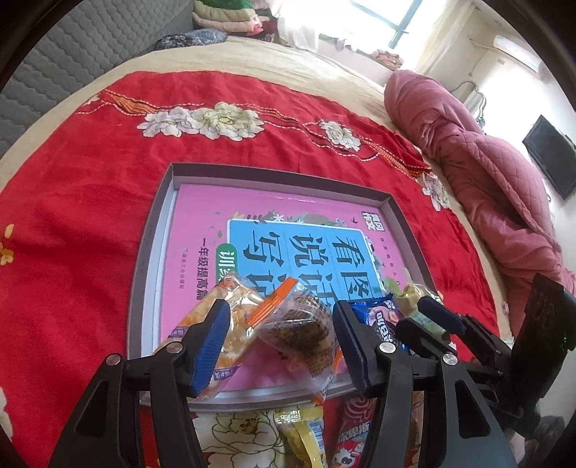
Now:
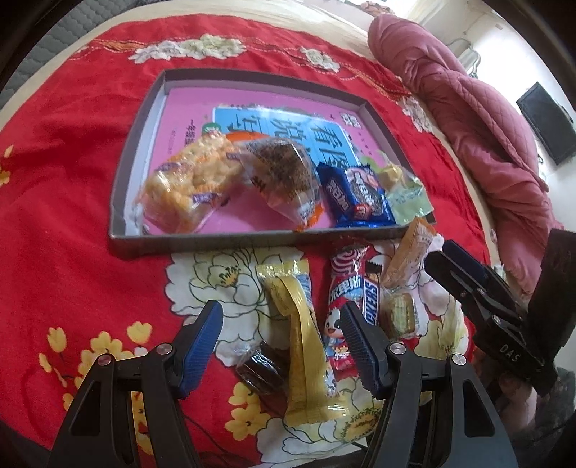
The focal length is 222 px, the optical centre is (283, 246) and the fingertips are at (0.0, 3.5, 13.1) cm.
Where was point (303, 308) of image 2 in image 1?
[314, 454]
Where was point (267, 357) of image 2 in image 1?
out of view
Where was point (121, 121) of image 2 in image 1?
[124, 233]
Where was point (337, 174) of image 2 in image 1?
[358, 314]
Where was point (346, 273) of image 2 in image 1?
[357, 421]
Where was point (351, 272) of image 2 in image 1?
[362, 420]
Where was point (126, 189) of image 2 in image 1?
[140, 332]
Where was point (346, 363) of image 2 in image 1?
out of view
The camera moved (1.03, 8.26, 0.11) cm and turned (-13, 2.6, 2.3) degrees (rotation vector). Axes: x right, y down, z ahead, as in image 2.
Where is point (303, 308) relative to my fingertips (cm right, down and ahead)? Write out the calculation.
Match in image 1: (314, 454)
Lens distortion: too large to triangulate
Estimated depth ≈ 13.3 cm
Right of the camera = (x - centre x) × depth / focal length = (303 - 283) × 13.3 / 222 = 1.2 cm
Down from the camera = (y - centre y) × depth / focal length = (308 - 246) × 13.3 / 222 = 3.7 cm
Offset = (right, down, depth) - fingertips = (1.2, 3.7, 13.3) - (0.0, 3.5, 13.1) = (1.2, 0.2, 0.2) cm
Between the fingers? yes
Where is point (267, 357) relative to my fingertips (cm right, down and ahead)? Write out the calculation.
Match in image 1: out of view, so can't triangulate
Estimated depth ≈ 12.4 cm
Right of the camera ≈ -1.0 cm
Down from the camera ≈ 6.8 cm
Offset = (right, down, depth) - fingertips = (-1.0, 6.8, 12.4) - (0.0, 3.5, 13.1) = (-1.0, 3.3, -0.7) cm
Between the fingers? no
